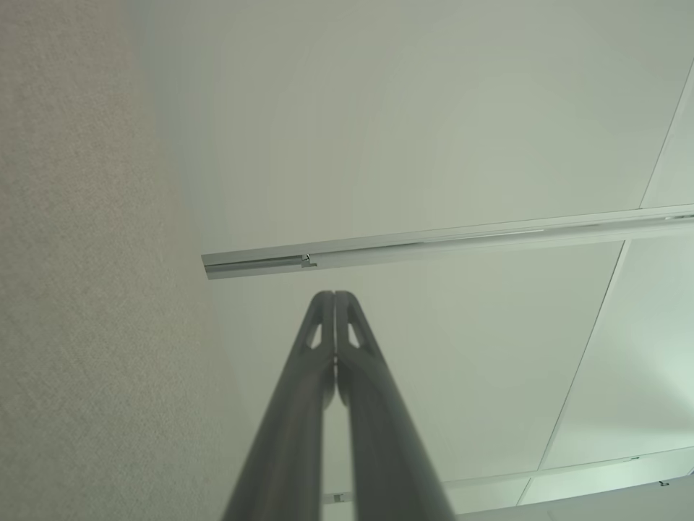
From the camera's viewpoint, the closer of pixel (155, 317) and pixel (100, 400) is pixel (100, 400).
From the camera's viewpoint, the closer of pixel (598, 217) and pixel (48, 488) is pixel (48, 488).
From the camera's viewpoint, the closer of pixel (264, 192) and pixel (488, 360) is pixel (264, 192).
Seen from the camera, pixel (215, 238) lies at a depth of 0.532 m.
